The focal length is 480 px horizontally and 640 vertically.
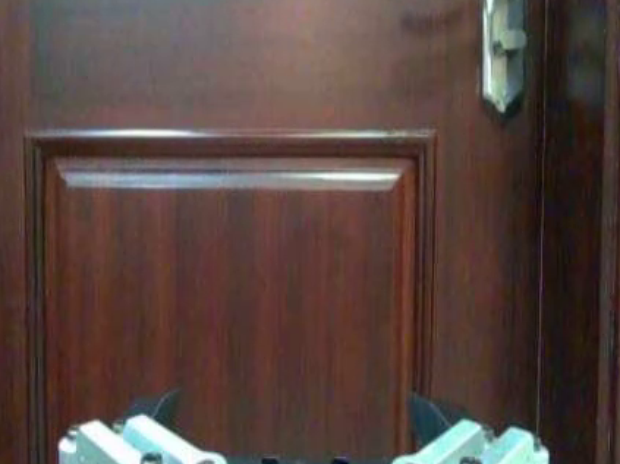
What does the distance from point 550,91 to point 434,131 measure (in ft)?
0.39

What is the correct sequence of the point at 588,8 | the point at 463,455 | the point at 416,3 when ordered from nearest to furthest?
the point at 463,455 → the point at 588,8 → the point at 416,3

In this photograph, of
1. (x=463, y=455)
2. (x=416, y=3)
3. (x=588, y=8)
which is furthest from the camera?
(x=416, y=3)

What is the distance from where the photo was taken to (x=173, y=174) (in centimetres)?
51.1

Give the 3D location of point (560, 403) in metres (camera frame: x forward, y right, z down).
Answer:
(0.491, 0.247, 0.128)

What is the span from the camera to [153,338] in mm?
513

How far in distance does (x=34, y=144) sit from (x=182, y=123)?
16.3 cm

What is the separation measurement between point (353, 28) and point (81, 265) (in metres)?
0.35

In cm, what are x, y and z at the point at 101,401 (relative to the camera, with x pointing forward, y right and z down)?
(50.9, -23.1, 14.1)

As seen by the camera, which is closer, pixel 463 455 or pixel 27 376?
pixel 463 455

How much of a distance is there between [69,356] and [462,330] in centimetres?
43.2

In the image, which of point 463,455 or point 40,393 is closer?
point 463,455

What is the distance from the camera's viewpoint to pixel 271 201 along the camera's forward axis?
20.42 inches

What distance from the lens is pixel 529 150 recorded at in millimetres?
533

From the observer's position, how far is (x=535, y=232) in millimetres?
533

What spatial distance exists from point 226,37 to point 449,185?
26.9 centimetres

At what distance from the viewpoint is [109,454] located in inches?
5.43

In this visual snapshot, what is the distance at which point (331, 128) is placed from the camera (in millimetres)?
522

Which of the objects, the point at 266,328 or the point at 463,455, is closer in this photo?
the point at 463,455

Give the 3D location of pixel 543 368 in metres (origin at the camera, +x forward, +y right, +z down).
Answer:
(0.521, 0.243, 0.108)

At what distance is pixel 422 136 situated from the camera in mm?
528

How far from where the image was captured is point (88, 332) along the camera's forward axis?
0.51 meters

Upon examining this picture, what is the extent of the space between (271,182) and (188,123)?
0.10 metres
